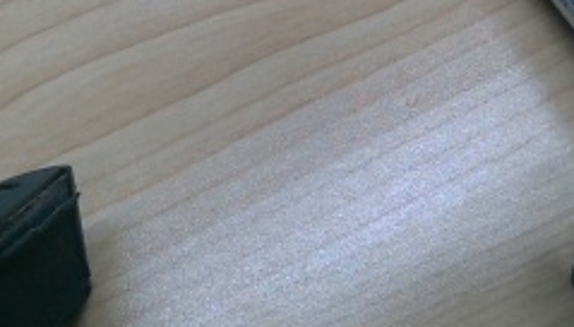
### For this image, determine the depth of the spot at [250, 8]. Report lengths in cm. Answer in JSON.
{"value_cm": 12.7}

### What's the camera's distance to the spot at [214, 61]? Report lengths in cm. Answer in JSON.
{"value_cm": 12.0}

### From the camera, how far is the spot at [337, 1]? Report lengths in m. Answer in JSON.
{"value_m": 0.128}

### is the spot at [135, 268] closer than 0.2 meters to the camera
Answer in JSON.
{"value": true}

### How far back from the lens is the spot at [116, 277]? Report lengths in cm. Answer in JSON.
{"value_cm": 9.8}

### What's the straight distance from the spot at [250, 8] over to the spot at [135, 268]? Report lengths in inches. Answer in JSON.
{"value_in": 2.6}

